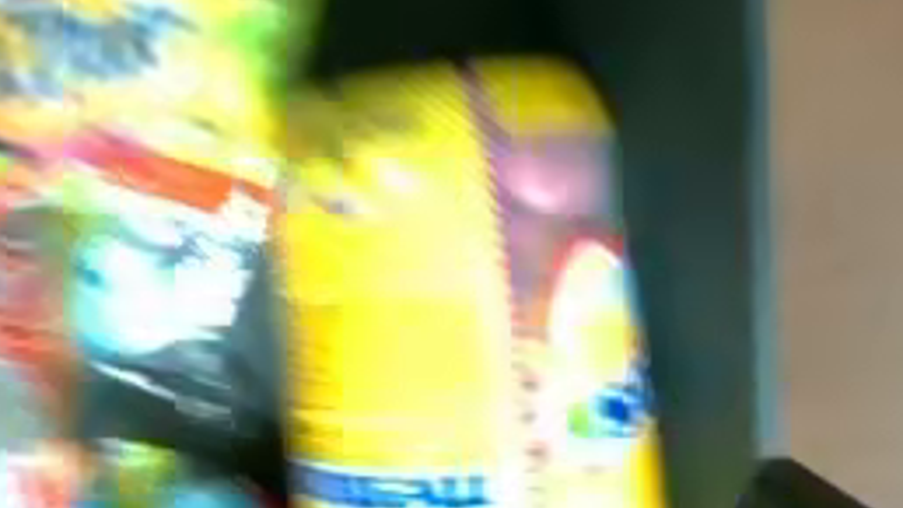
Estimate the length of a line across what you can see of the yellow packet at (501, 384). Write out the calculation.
Real span ≈ 5.3 cm
Endpoints: (287, 411), (645, 366)
Span in pixels = sqrt((645 - 287)^2 + (411 - 366)^2) = 361 px
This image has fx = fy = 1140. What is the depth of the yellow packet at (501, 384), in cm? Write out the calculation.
Distance from the camera = focal length * real span / span in pixels = 1140 * 5.3 / 361 = 16.7 cm
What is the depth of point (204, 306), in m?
0.191
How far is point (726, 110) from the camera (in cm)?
15.1
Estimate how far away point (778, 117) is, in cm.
23.1
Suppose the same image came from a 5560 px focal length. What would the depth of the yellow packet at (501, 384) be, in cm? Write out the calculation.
Distance from the camera = focal length * real span / span in pixels = 5560 * 5.3 / 361 = 81.6 cm
